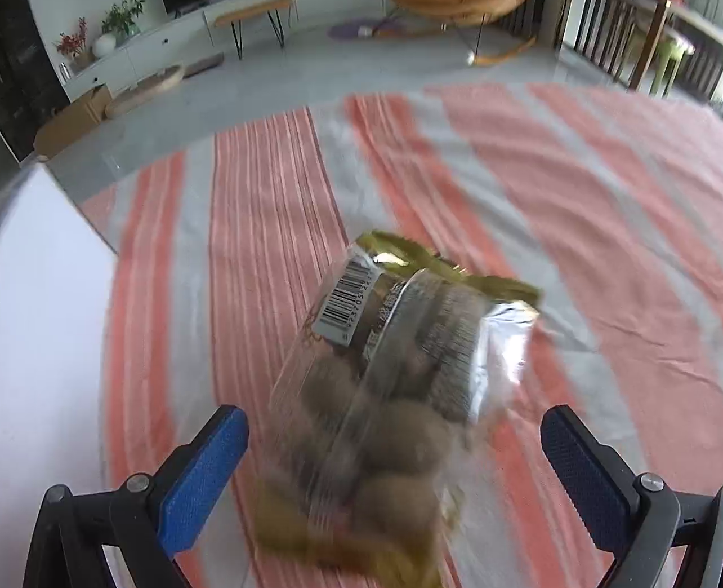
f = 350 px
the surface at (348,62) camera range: 149 centimetres.
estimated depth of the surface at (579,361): 15 centimetres.
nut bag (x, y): (388,399)
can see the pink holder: No.
